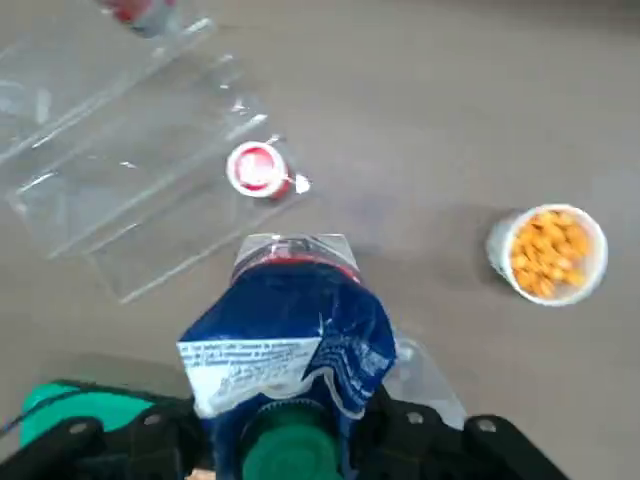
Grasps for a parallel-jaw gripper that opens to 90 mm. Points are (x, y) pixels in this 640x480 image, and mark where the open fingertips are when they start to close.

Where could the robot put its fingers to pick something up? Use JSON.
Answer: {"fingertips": [[247, 203], [275, 139]]}

